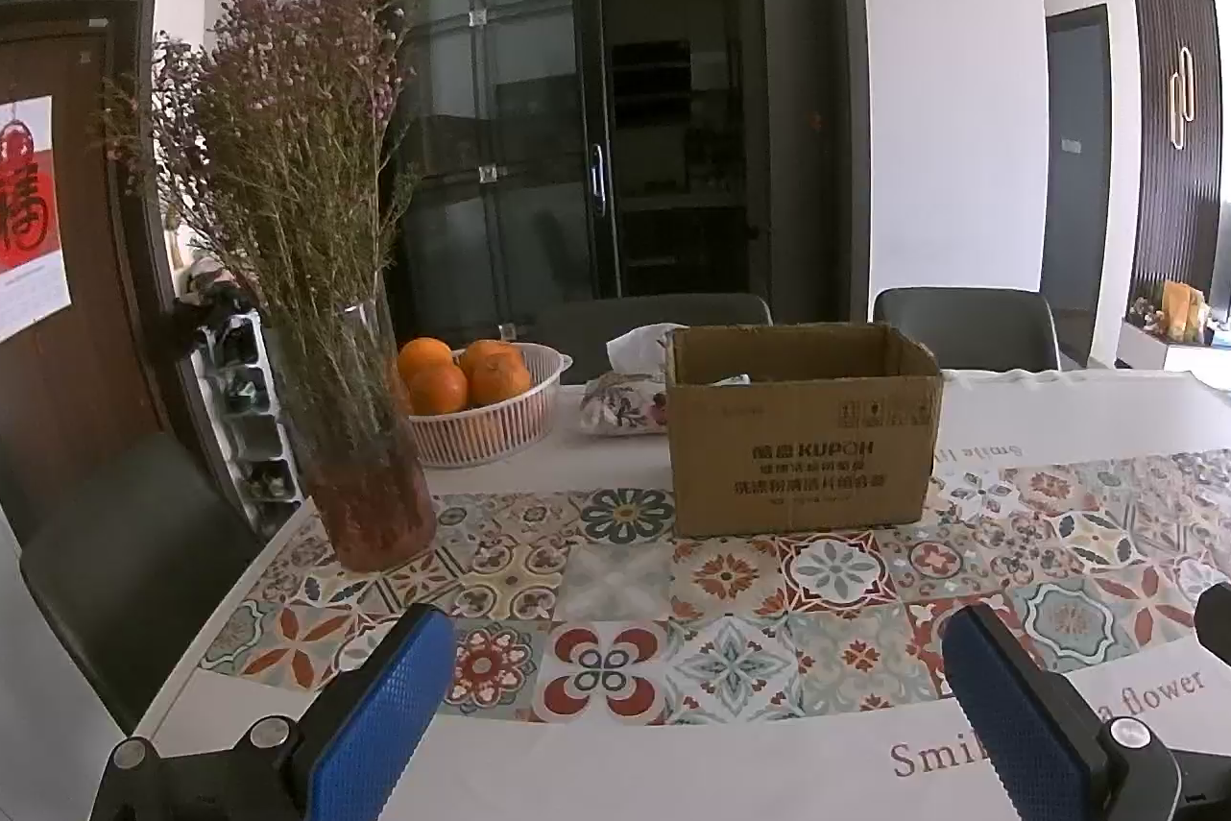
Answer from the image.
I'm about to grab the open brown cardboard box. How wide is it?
230 millimeters
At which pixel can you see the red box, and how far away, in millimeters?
not in frame
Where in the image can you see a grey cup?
no grey cup in view
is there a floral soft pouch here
yes
